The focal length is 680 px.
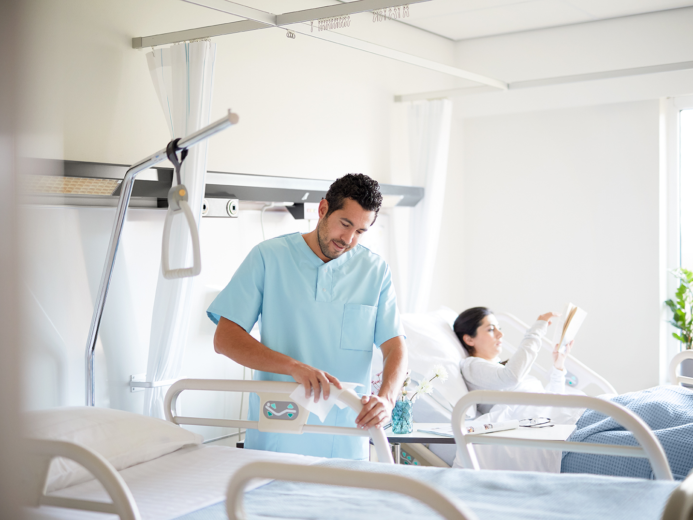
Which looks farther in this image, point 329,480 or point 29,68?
point 329,480

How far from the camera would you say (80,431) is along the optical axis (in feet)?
5.41

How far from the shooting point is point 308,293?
2098 millimetres

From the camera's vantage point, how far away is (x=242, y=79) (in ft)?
10.2

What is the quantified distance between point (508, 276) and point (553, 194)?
641mm

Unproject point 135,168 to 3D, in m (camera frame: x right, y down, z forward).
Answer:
(-0.62, -0.27, 1.99)

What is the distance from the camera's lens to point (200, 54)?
2371 millimetres

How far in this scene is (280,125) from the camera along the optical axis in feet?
11.0

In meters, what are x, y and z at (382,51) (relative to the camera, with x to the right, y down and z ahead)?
(0.15, -0.86, 2.81)

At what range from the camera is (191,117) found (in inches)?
94.0

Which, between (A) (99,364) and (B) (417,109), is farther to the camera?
(B) (417,109)

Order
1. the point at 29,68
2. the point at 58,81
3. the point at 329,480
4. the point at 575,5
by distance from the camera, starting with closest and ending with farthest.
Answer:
the point at 29,68 < the point at 329,480 < the point at 58,81 < the point at 575,5

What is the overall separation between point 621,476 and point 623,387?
2499mm

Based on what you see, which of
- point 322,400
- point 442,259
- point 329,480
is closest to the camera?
point 329,480

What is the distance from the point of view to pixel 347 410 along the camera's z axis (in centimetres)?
207

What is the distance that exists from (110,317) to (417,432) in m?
1.22

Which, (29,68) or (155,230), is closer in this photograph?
(29,68)

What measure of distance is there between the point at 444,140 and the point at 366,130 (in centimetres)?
46

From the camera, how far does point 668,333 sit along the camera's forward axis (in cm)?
434

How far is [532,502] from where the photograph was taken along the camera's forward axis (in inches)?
54.6

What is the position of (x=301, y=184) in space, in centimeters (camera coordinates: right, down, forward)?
(-22, -36, 325)

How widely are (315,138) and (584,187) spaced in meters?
1.95

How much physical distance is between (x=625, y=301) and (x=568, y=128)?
46.7 inches
